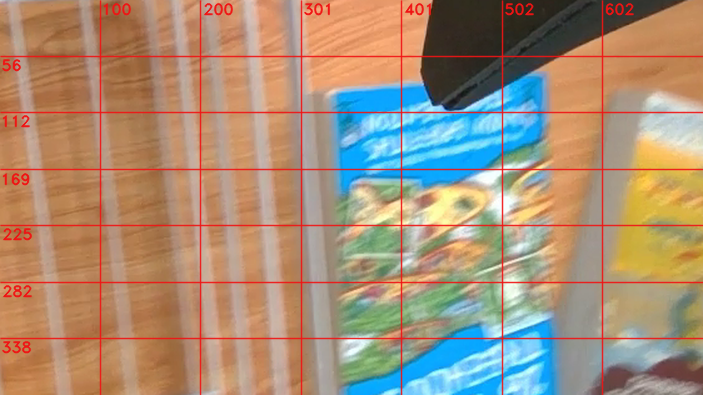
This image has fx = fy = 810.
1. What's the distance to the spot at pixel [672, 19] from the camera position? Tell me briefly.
Looks like 51.2 centimeters.
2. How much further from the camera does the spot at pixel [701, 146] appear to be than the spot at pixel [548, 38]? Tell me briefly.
Just about 38.5 centimeters.
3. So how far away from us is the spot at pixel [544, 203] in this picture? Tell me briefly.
I'd say 45.5 centimeters.
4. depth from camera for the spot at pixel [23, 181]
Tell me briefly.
It's about 35.0 centimeters away.
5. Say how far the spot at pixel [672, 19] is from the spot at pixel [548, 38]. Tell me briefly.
43.8 centimeters
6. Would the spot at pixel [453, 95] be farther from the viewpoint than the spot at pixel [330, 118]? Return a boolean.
false
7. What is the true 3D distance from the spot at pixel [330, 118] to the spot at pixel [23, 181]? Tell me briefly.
About 14.6 centimeters apart.
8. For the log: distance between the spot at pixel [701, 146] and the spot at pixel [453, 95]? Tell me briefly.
I'd say 39.6 centimeters.
